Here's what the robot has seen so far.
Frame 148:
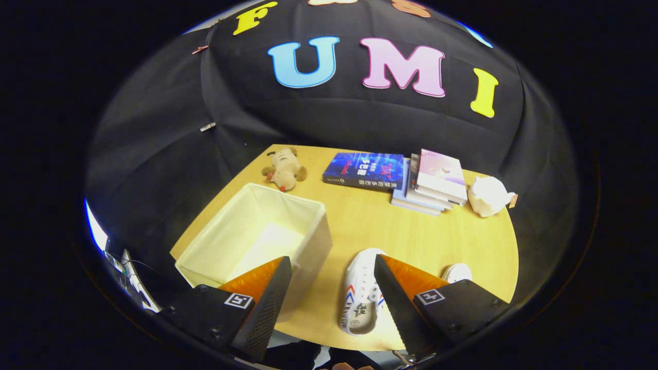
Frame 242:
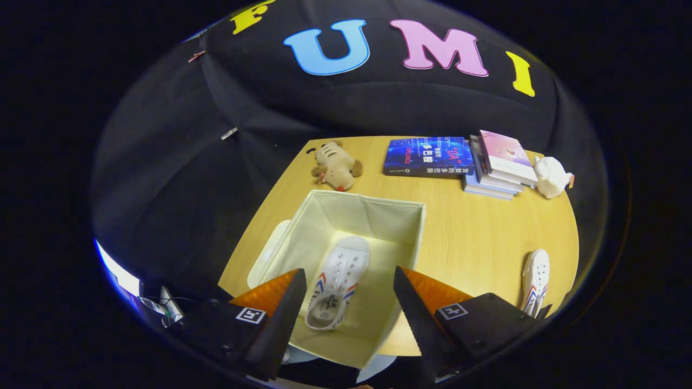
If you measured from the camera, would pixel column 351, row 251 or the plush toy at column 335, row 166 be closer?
Pixel column 351, row 251 is closer.

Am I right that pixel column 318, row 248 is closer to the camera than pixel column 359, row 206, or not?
no

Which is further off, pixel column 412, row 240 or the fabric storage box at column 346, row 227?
I think the fabric storage box at column 346, row 227.

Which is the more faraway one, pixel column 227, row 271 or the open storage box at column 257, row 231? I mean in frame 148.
The open storage box at column 257, row 231 is more distant.

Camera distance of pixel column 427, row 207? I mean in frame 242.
42.2 cm from the camera.

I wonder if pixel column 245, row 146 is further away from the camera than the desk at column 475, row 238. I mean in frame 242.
yes

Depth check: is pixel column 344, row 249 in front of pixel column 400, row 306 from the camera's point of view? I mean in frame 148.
no

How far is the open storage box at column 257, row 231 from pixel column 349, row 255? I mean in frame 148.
My estimate is 24.9 cm.

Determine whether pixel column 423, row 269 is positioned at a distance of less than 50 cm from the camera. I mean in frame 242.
yes

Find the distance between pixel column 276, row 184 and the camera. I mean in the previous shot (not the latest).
Depth: 60.0 cm.

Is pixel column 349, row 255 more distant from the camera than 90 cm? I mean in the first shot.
no

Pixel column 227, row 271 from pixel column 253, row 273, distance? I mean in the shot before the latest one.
I get 32.8 cm.

